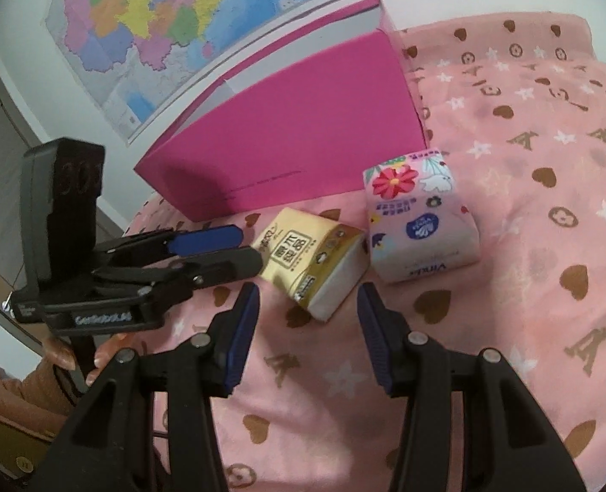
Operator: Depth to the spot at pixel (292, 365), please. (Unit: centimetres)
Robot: The spot at pixel (292, 365) appears at a camera distance of 13 centimetres.
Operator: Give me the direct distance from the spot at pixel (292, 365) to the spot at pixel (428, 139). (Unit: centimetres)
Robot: The real-world distance between the spot at pixel (292, 365) and the spot at pixel (428, 139) is approximately 18 centimetres.
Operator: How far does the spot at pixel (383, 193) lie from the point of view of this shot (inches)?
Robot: The range from the camera to the spot at pixel (383, 193) is 5 inches.
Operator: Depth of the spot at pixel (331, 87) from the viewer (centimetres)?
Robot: The estimated depth of the spot at pixel (331, 87) from the camera is 13 centimetres.
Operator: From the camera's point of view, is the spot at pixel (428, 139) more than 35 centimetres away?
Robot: Nope
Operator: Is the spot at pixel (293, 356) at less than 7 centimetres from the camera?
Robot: Nope
